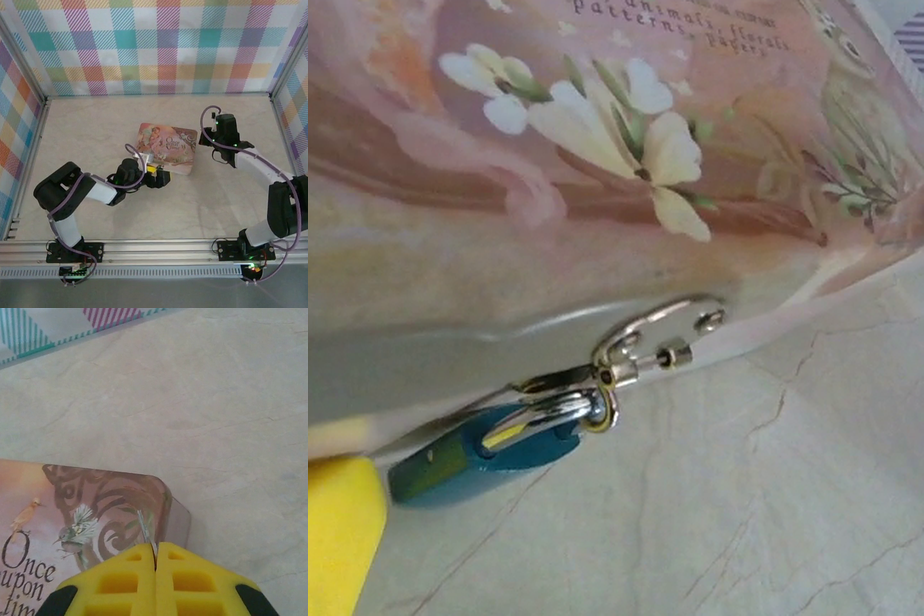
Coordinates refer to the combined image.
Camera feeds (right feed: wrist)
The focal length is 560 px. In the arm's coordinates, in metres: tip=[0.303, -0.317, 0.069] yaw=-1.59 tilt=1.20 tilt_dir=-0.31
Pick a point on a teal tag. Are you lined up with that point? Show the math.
Teal tag: pixel (482, 456)
Going straight down, the gripper lands at: (529, 542)
Error right in the image ≈ -0.027 m
Error up in the image ≈ 0.002 m
Image right, in the arm's axes = (cos(yaw), sin(yaw)) = (cos(-1.59), sin(-1.59)) = (-0.019, -1.000)
Image up, in the arm's axes = (-sin(yaw), cos(yaw)) = (1.000, -0.019)
Move = error right × image right + error up × image up = -0.027 × (-0.019, -1.000) + 0.002 × (1.000, -0.019) = (0.003, 0.027) m
New position = tip + move = (0.303, -0.317) + (0.003, 0.027) = (0.306, -0.290) m
Length of the move = √(0.003² + 0.027²) = 0.027 m
Lined up (within 0.02 m)? 0.027 ≥ 0.02, so no
